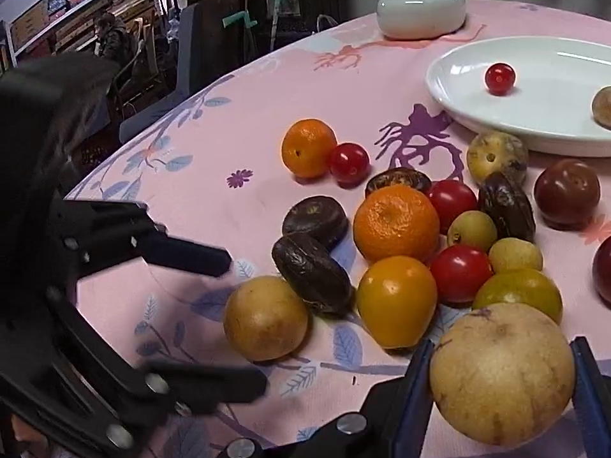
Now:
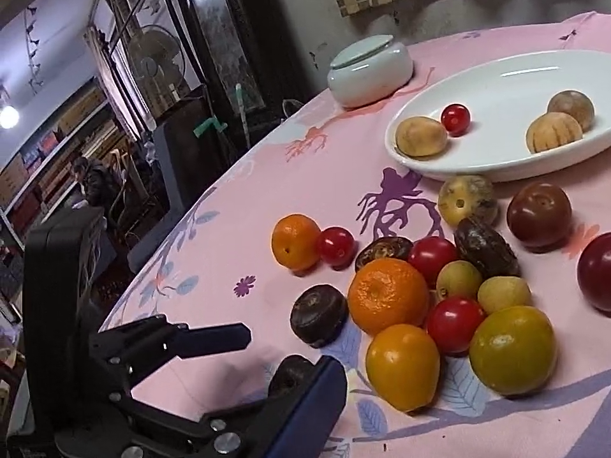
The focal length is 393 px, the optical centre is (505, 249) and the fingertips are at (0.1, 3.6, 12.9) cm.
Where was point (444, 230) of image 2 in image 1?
[466, 179]
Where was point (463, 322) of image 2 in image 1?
[470, 273]
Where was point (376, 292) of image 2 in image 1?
[389, 217]
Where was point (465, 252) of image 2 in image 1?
[490, 204]
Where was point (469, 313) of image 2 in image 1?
[479, 265]
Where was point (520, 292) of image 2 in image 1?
[535, 259]
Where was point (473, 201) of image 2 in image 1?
[505, 159]
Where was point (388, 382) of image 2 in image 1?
[378, 312]
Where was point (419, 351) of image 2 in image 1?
[421, 289]
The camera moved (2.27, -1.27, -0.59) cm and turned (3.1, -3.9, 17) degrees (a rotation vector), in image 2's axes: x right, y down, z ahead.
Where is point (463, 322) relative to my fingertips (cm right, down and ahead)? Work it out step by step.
Match in image 1: (470, 273)
Lens distortion: small
With the camera's turn undone = (470, 273) rotated by (-3.1, 3.9, -17) degrees = (508, 299)
Disparity in x = 508 - 463 = 45 px
Pixels from centre = 508 - 505 = 3 px
Depth = (focal length * move right - pixels from centre * move ahead) / disparity = (393 * 2.27 - 3 * (-0.59)) / 45 = (892.11 - (-1.77)) / 45 = 893.88 / 45 = 19.9 cm
Right of the camera = (x - centre x) * depth / focal length = (463 - 505) * 19.9 / 393 = -2.1 cm
Down from the camera = (y - centre y) * depth / focal length = (322 - 249) * 19.9 / 393 = 3.7 cm
Offset = (right, down, depth) - fingertips = (-2.1, 3.7, 19.9) - (0.1, 3.6, 12.9) = (-2.2, 0.1, 7.0) cm
Between the fingers? no
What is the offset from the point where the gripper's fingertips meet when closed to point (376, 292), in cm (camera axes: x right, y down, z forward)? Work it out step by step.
Match in image 1: (389, 217)
Lens distortion: small
With the camera's turn undone = (389, 217) rotated by (-3.1, 3.9, -17) degrees = (416, 269)
Disparity in x = 416 - 376 = 40 px
Pixels from centre = 416 - 505 = -89 px
Depth = (focal length * move right - pixels from centre * move ahead) / disparity = (393 * 2.27 - (-89) * (-0.59)) / 40 = (892.11 - 52.51) / 40 = 839.6 / 40 = 21.0 cm
Right of the camera: about -7.2 cm
Down from the camera: about 2.4 cm
Offset = (right, down, depth) - fingertips = (-7.2, 2.4, 21.0) - (0.1, 3.6, 12.9) = (-7.3, -1.2, 8.1) cm
Between the fingers? no
